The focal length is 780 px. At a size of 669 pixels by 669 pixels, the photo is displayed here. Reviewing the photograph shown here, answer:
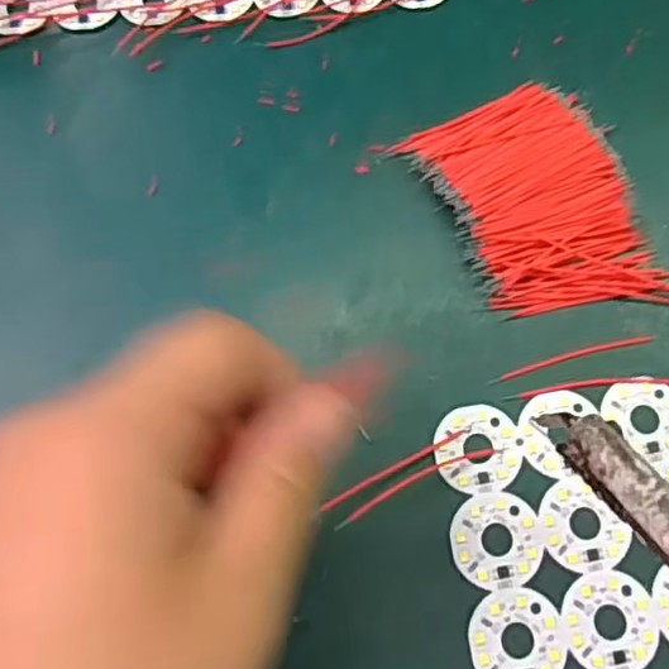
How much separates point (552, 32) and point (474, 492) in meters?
0.21

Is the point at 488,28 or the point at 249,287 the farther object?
the point at 488,28

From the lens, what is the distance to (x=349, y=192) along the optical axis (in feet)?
1.04

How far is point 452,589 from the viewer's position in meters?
0.27

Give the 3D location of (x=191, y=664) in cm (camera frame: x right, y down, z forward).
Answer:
(-2.6, 6.0, 15.3)

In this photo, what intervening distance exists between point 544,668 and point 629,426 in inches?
3.34

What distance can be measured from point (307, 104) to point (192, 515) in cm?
21.3

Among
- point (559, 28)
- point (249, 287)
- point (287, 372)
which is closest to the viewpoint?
point (287, 372)

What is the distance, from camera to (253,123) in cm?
33.1

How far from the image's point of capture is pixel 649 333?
28.8 cm

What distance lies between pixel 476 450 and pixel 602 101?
0.16 m

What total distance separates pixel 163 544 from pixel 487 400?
0.509 ft

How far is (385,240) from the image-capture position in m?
0.31

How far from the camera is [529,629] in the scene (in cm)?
25.9

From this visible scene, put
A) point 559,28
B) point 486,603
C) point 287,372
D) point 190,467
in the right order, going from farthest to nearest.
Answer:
point 559,28 > point 486,603 > point 287,372 > point 190,467

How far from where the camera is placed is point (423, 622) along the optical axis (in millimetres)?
263

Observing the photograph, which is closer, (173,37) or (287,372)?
(287,372)

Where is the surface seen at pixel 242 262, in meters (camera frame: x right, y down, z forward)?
(-0.036, -0.029, 0.309)

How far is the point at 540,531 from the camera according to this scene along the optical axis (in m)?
0.27

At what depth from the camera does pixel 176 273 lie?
1.013 ft

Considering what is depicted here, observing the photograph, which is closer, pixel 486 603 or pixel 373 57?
pixel 486 603

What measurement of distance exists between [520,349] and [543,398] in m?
0.02

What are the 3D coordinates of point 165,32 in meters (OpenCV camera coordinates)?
(-0.077, -0.138, 0.349)
